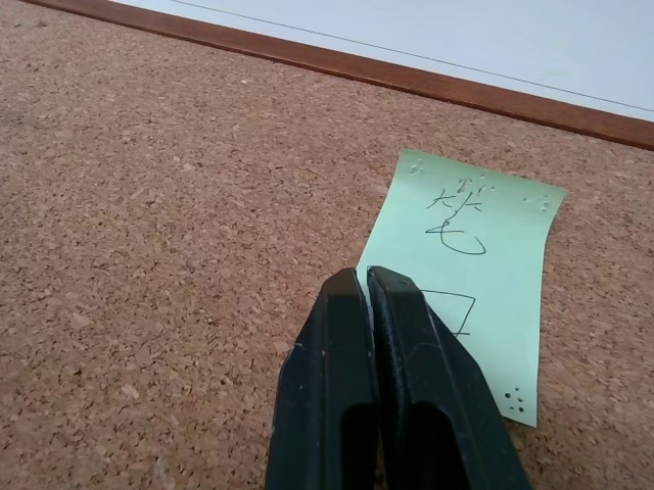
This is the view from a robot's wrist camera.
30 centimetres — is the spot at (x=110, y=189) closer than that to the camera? Yes
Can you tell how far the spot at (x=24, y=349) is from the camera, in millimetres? Looks like 97 millimetres.
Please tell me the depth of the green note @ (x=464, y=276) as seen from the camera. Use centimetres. Maybe 11.3 centimetres.
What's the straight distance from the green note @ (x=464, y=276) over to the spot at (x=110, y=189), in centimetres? I get 11.5 centimetres.
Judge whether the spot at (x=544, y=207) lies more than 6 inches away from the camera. No
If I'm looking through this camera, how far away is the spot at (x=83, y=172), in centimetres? Approximately 13.7 centimetres.
